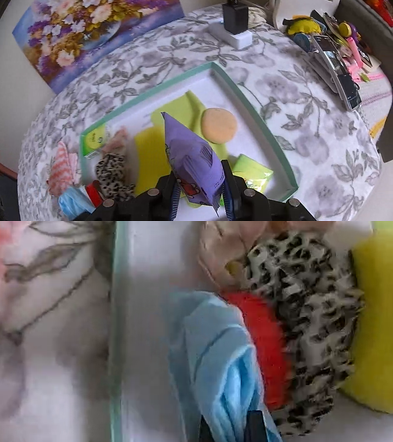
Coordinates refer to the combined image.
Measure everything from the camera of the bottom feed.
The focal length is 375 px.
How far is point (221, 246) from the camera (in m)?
0.18
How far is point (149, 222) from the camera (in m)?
0.20
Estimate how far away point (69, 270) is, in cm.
18.8
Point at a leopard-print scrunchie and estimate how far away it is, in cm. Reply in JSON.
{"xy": [307, 322], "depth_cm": 15.3}
